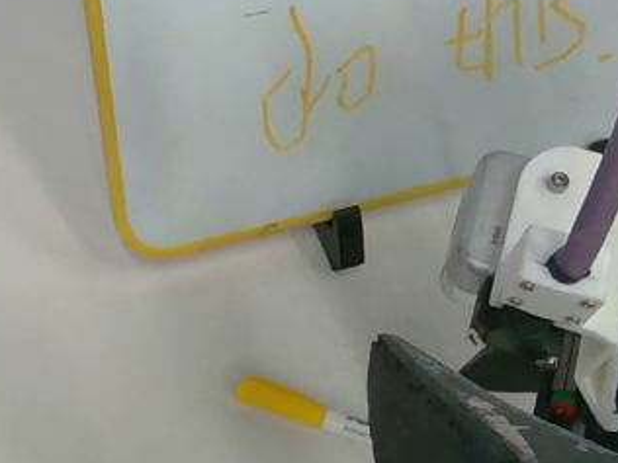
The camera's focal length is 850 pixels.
Guess how far the surface at x=233, y=165 is from the lens. [meters] Leave out the unit. 0.381
Measure the straight-line distance from the surface at x=30, y=372 to the surface at x=233, y=165. [meters] Leave out the unit. 0.130
The surface at x=264, y=141 to the surface at x=425, y=40, how far (meters)? Leave out the unit. 0.086
distance from camera to the surface at x=425, y=40 (meters)? Leave out the unit. 0.397
How do the surface at x=30, y=372 and the surface at x=308, y=256 compare, which is closer to the camera? surface at x=30, y=372
What is the distance between the surface at x=308, y=256 and the surface at x=311, y=268, measured point to point (meters)? Leave out the unit. 0.007
